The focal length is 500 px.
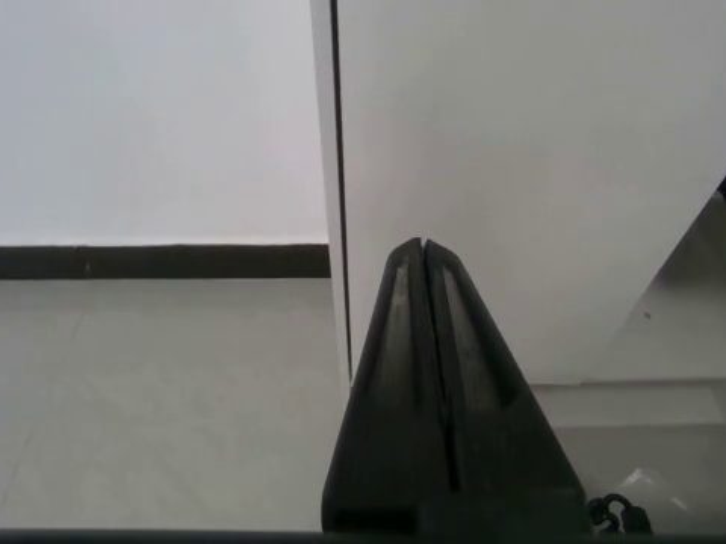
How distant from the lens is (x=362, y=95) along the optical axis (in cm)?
23.8

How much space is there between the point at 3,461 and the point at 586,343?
2.035ft

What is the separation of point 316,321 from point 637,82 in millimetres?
489

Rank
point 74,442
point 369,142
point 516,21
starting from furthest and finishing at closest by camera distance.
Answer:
point 74,442
point 369,142
point 516,21

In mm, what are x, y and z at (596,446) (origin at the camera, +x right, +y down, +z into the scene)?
(279, 209, 572)

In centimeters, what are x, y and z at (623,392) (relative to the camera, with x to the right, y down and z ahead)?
(32.1, 14.8, 59.0)

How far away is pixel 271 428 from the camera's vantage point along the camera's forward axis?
57.3 cm

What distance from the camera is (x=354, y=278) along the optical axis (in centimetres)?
34.0

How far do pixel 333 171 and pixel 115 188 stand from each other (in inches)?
16.34

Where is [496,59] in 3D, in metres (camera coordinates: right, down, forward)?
(0.061, -0.097, 0.224)

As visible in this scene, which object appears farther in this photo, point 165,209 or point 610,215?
point 165,209

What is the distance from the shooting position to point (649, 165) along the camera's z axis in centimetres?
26.8

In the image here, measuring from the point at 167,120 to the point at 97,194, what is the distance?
0.472ft

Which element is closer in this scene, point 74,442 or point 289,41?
point 289,41

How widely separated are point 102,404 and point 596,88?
603 millimetres

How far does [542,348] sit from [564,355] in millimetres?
26

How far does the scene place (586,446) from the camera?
22.48 inches

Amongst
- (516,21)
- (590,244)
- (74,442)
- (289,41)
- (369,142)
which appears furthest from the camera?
(74,442)

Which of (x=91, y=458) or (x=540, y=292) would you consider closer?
(x=540, y=292)

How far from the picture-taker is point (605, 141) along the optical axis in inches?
10.09

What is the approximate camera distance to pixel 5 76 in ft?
1.604

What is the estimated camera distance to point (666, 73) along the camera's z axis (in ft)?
0.751

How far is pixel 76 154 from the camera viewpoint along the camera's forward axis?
0.551 m
